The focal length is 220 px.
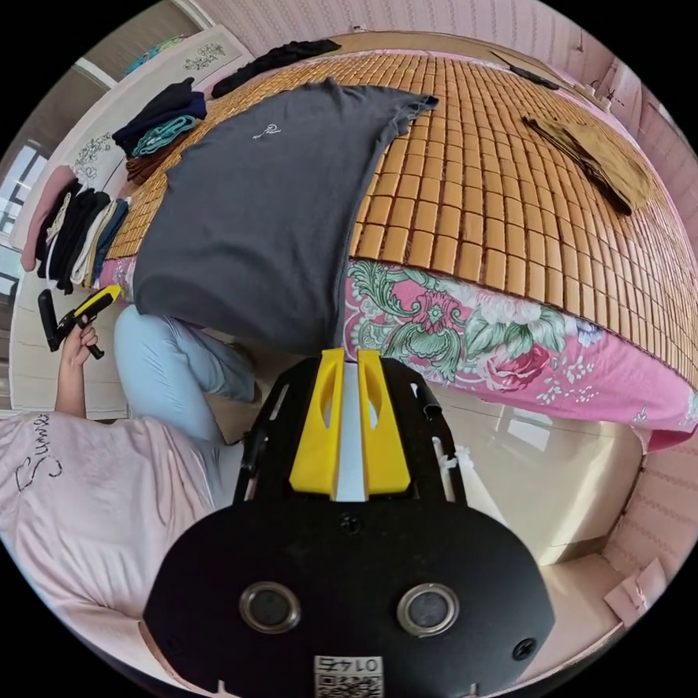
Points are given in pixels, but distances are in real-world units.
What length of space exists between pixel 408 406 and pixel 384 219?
7.34 inches

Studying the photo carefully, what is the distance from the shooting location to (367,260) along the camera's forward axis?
0.648 feet

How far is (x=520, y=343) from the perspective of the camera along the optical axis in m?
0.162

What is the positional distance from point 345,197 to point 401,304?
131 millimetres

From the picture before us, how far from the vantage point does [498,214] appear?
0.554 ft

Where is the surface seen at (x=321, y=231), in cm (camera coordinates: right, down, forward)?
(-2.8, -11.9, 20.6)

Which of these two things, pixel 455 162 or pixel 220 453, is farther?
pixel 220 453

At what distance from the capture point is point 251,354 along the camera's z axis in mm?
742

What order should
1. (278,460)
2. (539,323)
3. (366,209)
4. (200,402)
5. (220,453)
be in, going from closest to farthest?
(278,460)
(539,323)
(366,209)
(220,453)
(200,402)

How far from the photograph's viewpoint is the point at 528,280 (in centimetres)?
15.9

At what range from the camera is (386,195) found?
197 mm

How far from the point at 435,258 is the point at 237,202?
26.9 centimetres

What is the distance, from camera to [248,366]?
2.307 feet

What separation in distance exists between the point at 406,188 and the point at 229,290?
0.230m

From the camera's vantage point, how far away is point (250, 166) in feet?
0.823

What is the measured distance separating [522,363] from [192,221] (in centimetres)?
47.0

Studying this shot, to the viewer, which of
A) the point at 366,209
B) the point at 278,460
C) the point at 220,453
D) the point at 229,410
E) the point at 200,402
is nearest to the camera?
the point at 278,460

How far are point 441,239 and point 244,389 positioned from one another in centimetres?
69.5

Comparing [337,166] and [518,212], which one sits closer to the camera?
[518,212]

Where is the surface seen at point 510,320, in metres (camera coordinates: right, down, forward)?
(0.144, -0.025, 0.166)

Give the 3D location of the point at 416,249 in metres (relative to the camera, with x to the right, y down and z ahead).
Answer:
(0.062, -0.090, 0.184)

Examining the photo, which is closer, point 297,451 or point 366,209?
point 297,451

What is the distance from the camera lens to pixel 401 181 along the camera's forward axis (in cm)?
19.5
